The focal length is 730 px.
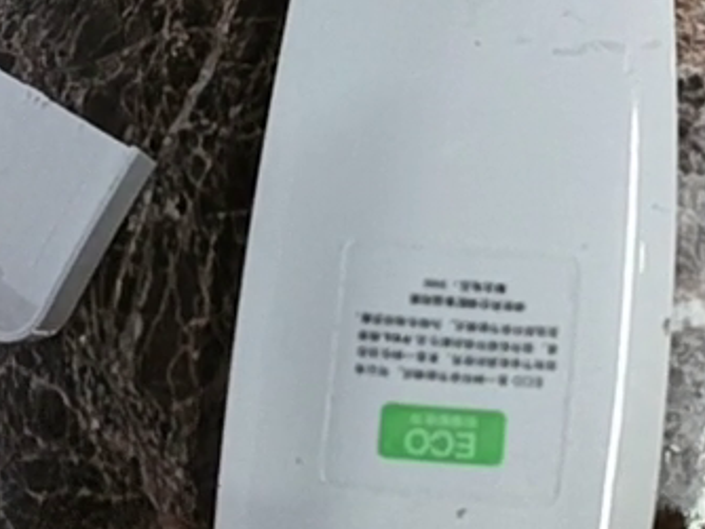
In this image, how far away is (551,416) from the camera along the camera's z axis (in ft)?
0.274

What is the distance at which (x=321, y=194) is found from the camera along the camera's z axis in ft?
0.297

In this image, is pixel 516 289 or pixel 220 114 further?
pixel 220 114

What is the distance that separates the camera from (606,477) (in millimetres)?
82

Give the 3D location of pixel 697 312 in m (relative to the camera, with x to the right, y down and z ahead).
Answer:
(0.051, 0.008, 0.100)

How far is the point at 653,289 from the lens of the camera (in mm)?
84

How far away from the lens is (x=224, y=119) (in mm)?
111

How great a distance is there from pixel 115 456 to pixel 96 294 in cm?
2.6

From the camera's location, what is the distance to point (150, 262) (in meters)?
0.110

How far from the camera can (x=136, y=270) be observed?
0.110 meters

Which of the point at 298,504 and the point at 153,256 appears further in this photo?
the point at 153,256

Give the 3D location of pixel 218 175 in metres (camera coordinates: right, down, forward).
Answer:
(-0.021, -0.013, 0.110)

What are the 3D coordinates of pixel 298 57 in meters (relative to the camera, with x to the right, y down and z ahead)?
(-0.007, -0.027, 0.094)

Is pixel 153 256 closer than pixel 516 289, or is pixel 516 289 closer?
pixel 516 289

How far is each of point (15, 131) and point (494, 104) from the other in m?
0.080

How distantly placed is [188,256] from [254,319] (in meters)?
0.025

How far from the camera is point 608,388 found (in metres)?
0.083

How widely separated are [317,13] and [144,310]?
0.052m

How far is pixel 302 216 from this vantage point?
91 mm

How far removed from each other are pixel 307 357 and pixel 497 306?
0.078ft
